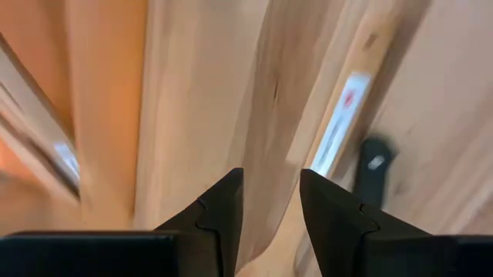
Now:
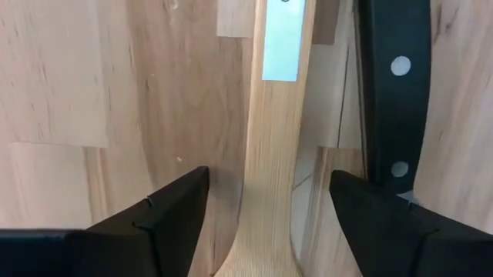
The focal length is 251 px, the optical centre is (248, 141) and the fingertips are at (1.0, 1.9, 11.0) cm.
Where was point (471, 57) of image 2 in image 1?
[413, 206]
